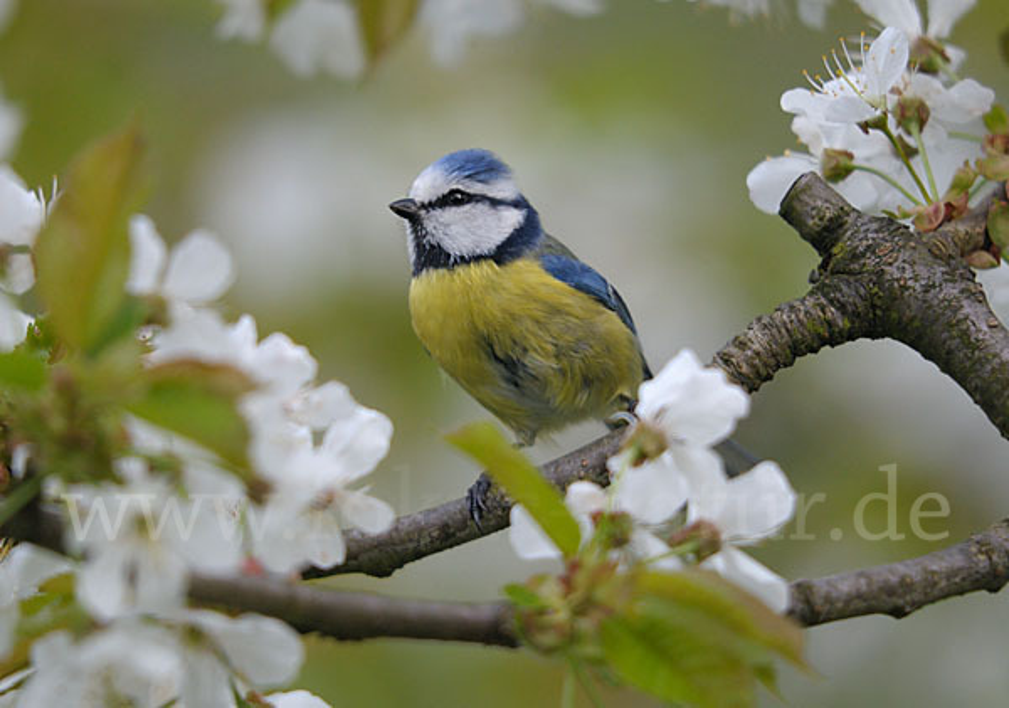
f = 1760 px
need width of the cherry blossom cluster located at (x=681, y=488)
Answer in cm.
About 6.4 centimetres.
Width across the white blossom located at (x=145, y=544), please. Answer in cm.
About 3.4 centimetres.
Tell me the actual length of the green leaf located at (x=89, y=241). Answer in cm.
4.3 centimetres end to end.
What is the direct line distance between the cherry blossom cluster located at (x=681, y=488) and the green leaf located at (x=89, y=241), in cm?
Just about 14.7 centimetres.
